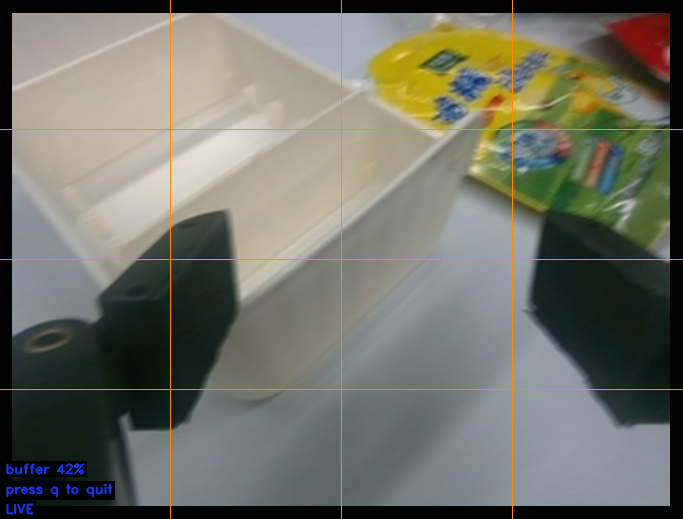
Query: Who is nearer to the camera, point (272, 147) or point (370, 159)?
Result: point (272, 147)
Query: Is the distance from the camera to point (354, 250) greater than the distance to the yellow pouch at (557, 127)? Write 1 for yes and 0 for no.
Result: 0
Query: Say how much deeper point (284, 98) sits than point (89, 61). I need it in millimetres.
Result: 35
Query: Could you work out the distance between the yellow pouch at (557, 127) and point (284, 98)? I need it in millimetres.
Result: 157
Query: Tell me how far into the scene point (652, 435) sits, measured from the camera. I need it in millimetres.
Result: 166
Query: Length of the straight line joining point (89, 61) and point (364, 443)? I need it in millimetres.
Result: 226
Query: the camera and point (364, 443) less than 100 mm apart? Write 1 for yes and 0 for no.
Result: 0
